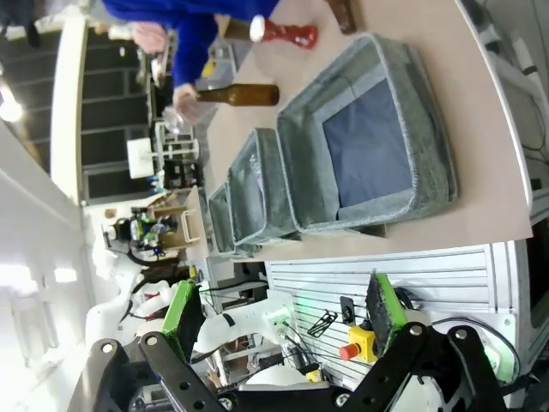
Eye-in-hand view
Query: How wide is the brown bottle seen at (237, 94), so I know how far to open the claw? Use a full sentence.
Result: The real-world width of the brown bottle seen at (237, 94) is close to 5.2cm.
